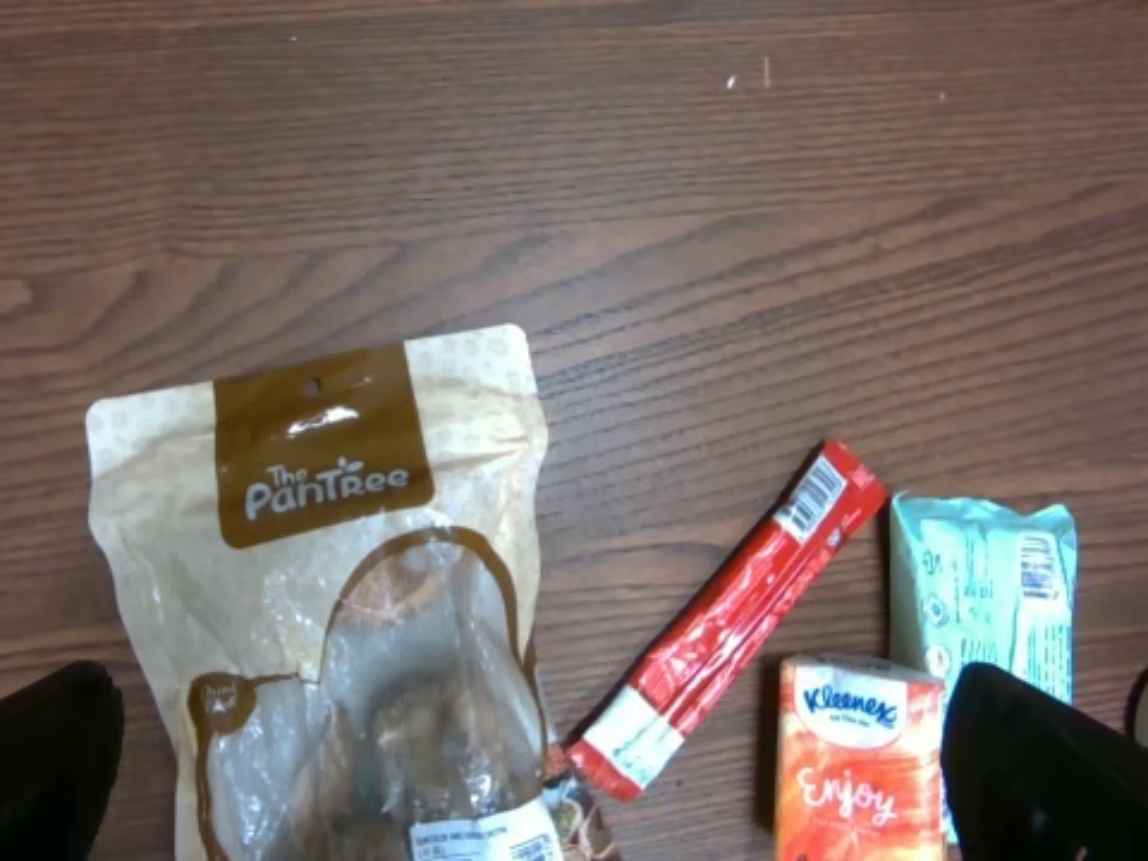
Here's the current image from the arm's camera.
Q: In a right-to-left scan of the image, is the brown snack pouch met after or before the midpoint?
A: after
Q: Told to pick the object farther right in the photo, which should the robot choose: the brown snack pouch or the orange Kleenex pack?
A: the orange Kleenex pack
Q: Sweeping your gaze down the frame from its upper edge, which would you notice first, the orange Kleenex pack or the teal packet near x=984, y=558?
A: the teal packet
Q: Reading the picture upward from its lower edge, which comes last, the brown snack pouch or the red stick packet near x=687, y=670?
A: the brown snack pouch
Q: To put the red stick packet near x=687, y=670 on the opposite side of the orange Kleenex pack in the camera's view, should it be moved right or left?
A: right
